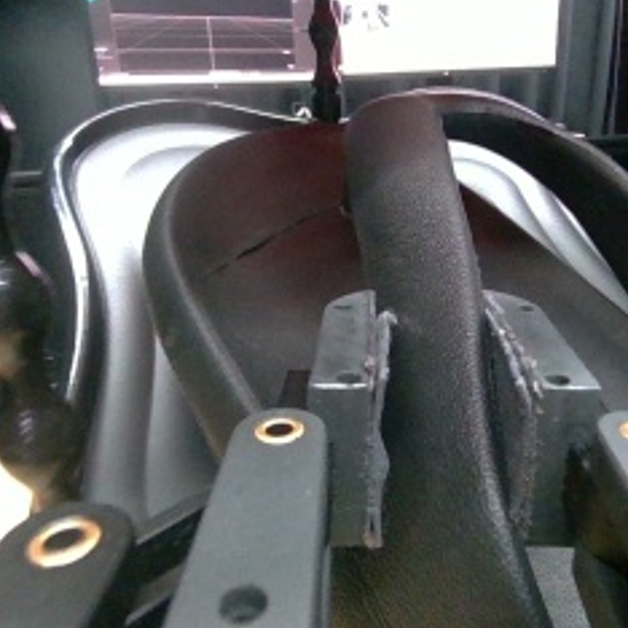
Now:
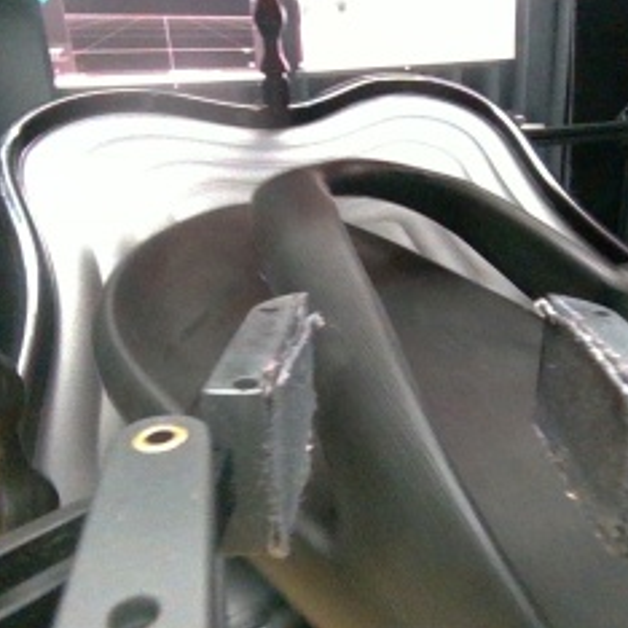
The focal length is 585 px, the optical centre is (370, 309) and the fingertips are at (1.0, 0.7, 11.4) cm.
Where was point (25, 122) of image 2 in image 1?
[78, 132]
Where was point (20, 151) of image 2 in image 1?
[72, 161]
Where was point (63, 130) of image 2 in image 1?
[114, 140]
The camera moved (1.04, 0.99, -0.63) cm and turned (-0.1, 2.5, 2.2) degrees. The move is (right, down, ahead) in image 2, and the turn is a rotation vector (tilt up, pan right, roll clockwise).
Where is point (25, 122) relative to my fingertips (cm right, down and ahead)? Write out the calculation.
In image 1: (78, 132)
Lens distortion: small
With the camera's turn undone = (78, 132) rotated by (0.1, -2.5, -2.2) degrees = (38, 139)
Disparity in y = 139 - 122 = 17 px
Pixels from centre = 139 - 309 = -170 px
Depth = (focal length * move down - pixels from centre * move ahead) / disparity = (585 * 0.99 - (-170) * (-0.63)) / 17 = (579.15 - 107.1) / 17 = 472.05 / 17 = 27.8 cm
Right of the camera ≈ -16.6 cm
Down from the camera ≈ -9.0 cm
From the fingertips = (right, down, depth) - fingertips = (-16.6, -9.0, 27.8) - (1.0, 0.7, 11.4) = (-17.6, -9.7, 16.4) cm
Between the fingers? no
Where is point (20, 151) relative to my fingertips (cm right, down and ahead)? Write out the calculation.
In image 1: (72, 161)
Lens distortion: small
With the camera's turn undone = (72, 161) rotated by (0.1, -2.5, -2.2) degrees = (33, 169)
Disparity in y = 169 - 151 = 18 px
Pixels from centre = 169 - 309 = -140 px
Depth = (focal length * move down - pixels from centre * move ahead) / disparity = (585 * 0.99 - (-140) * (-0.63)) / 18 = (579.15 - 88.2) / 18 = 490.95 / 18 = 27.3 cm
Right of the camera ≈ -16.6 cm
Down from the camera ≈ -7.4 cm
From the fingertips = (right, down, depth) - fingertips = (-16.6, -7.4, 27.3) - (1.0, 0.7, 11.4) = (-17.6, -8.1, 15.9) cm
Between the fingers? no
